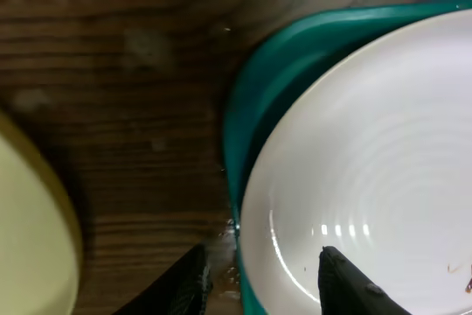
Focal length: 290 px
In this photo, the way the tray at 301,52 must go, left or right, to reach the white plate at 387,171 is right.
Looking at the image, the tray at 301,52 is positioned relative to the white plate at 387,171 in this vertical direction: up.
